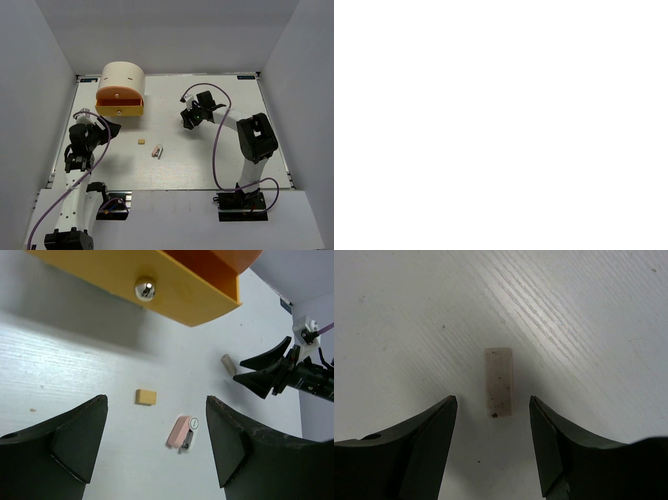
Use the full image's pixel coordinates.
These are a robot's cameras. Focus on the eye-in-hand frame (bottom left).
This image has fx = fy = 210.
[INFO] the pink-white clip located at (183, 433) approach depth from the fingertips: 69 mm
[INFO] the pink-white clip located at (183, 433) lateral side relative to the gripper: Right
[INFO] gripper advance needed to reach the tan eraser located at (145, 397): 103 mm
[INFO] the tan eraser located at (145, 397) horizontal offset from tool tip: 24 mm to the left
